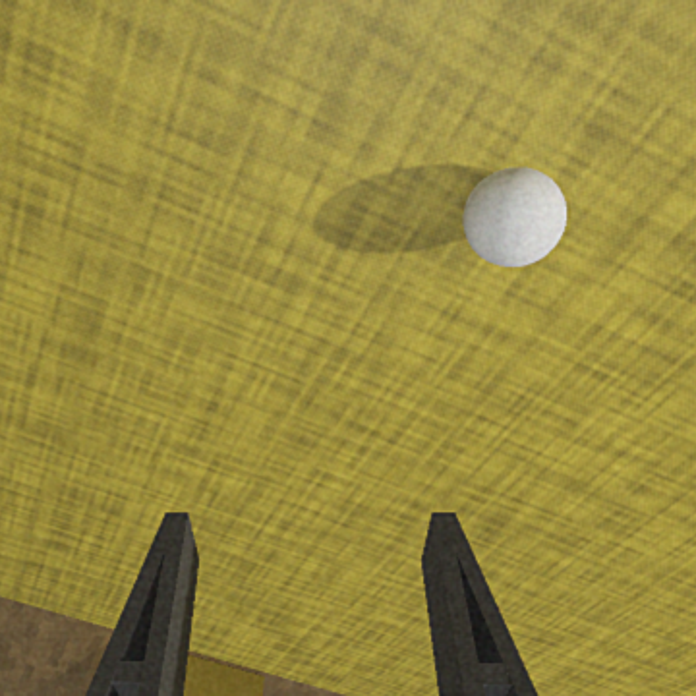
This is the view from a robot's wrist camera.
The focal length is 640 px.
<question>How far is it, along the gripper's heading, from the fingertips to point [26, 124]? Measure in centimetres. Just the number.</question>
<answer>13.1</answer>
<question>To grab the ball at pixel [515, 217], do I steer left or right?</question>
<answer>right</answer>
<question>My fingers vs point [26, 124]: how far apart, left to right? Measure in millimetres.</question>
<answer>90 left</answer>
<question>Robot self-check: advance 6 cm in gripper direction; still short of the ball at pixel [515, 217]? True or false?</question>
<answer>true</answer>
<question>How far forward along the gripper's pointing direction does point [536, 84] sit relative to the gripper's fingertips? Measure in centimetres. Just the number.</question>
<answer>12.3</answer>
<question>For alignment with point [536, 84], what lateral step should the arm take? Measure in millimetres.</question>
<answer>66 right</answer>
